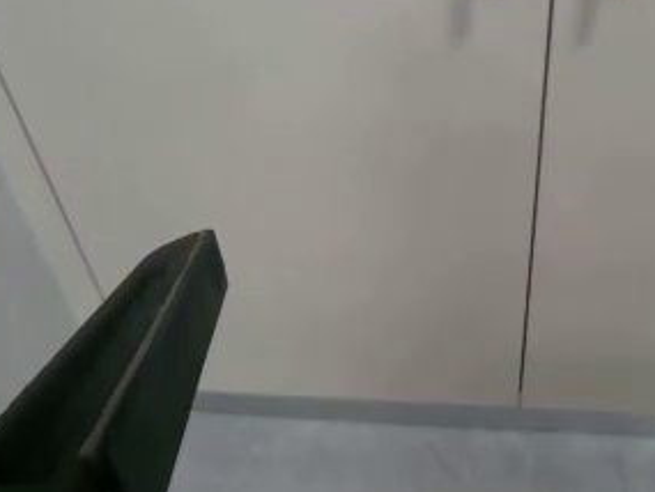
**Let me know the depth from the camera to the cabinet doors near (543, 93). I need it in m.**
approximately 0.505 metres

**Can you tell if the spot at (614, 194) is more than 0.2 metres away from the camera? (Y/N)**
Y

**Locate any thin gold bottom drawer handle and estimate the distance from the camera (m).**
No thin gold bottom drawer handle in view, so I can't say.

